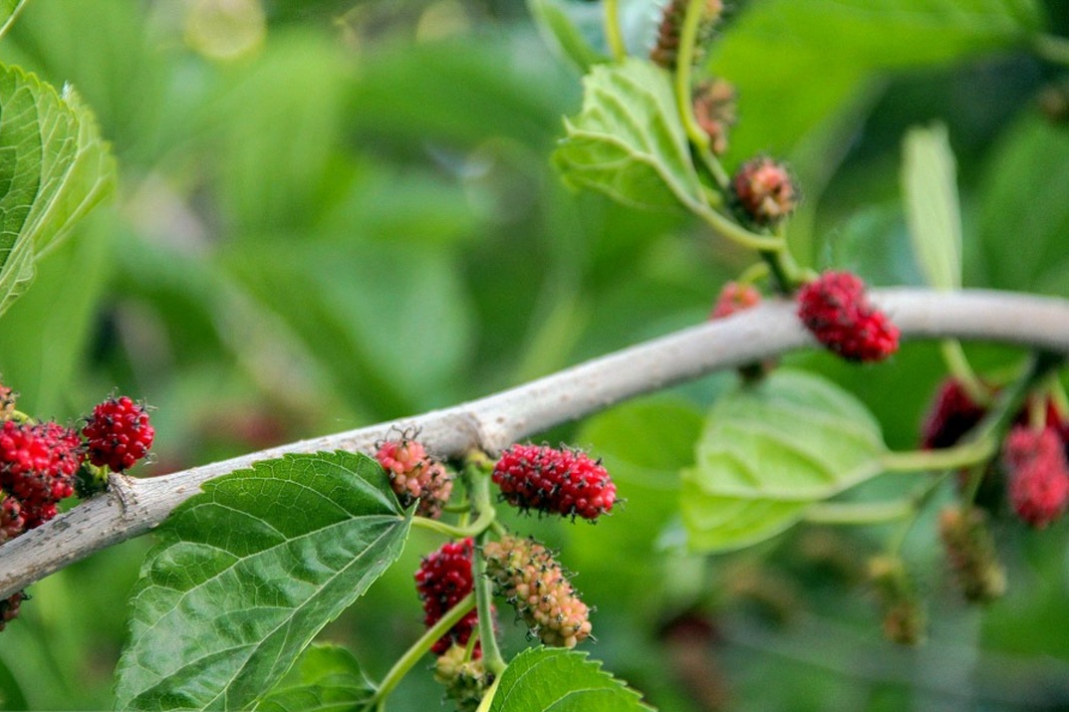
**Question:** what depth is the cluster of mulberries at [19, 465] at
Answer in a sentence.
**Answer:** That's 29.7 centimeters.

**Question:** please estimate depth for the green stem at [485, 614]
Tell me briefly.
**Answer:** About 31.7 centimeters.

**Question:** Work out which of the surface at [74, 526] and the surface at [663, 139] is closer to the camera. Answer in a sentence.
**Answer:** Pretty sure it's the surface at [74, 526].

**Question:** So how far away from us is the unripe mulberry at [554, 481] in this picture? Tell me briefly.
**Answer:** 31.7 centimeters from the camera.

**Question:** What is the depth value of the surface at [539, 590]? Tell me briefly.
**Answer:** Close to 31.1 centimeters.

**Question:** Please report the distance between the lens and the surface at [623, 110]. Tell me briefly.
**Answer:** 37.1 centimeters or so.

